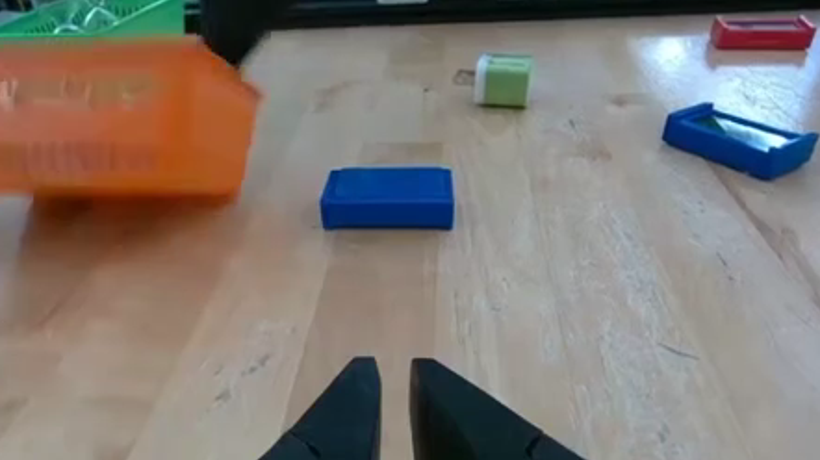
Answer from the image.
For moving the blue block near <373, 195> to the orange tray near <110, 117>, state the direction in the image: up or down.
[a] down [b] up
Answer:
b
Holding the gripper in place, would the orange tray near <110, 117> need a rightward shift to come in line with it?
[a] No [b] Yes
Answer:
b
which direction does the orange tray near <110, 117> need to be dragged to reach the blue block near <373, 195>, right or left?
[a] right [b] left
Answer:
a
